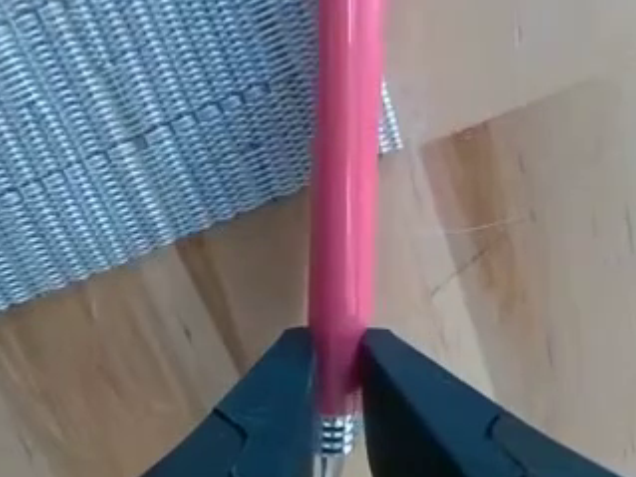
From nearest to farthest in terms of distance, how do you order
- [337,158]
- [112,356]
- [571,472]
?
[571,472], [337,158], [112,356]

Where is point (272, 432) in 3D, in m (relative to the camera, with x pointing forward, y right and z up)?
(0.069, -0.005, -0.021)

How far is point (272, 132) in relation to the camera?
0.113m

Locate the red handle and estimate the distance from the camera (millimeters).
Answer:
[341,292], 101 millimeters

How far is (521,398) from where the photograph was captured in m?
0.138

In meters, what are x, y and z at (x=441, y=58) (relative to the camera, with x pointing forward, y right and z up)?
(0.112, 0.021, 0.031)

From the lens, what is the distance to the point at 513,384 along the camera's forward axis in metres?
0.136

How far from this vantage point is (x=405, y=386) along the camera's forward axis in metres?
0.082

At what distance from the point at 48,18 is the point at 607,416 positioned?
0.441 feet

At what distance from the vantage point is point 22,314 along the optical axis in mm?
118

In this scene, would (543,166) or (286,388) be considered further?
(543,166)

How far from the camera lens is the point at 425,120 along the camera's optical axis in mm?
115

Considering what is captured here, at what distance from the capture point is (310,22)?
0.356 feet

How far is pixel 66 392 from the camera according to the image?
12.4 centimetres

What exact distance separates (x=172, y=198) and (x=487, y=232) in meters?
0.059

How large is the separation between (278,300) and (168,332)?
0.072ft

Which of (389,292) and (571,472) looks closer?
(571,472)
